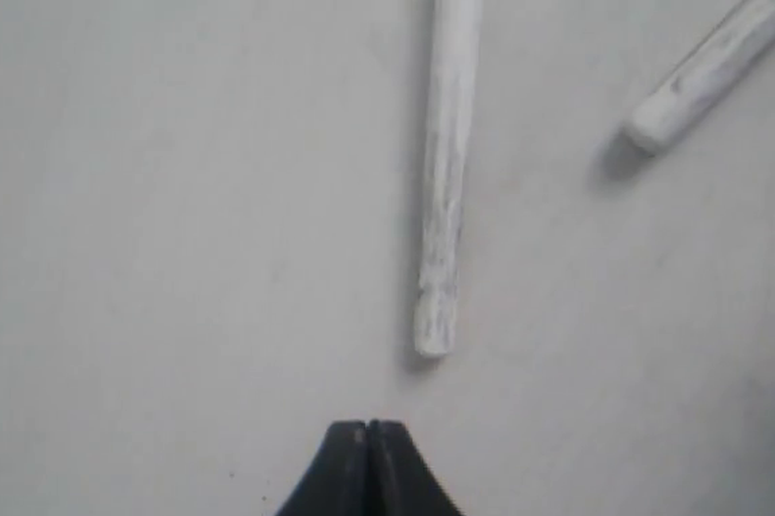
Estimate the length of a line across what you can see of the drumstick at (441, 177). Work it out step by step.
True size ≈ 1.3 cm
Edge pixels: (425, 176), (462, 179)
Size in pixels = √((462 - 425)² + (179 - 176)²) = 37 px
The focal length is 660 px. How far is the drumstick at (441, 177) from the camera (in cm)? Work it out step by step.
Distance from the camera = focal length × true size / size in pixels = 660 × 1.3 / 37 = 23.2 cm
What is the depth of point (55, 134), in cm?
25.8
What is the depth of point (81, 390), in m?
0.282
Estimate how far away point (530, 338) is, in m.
0.229
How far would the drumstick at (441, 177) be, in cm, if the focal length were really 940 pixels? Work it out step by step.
Distance from the camera = focal length × true size / size in pixels = 940 × 1.3 / 37 = 33.0 cm
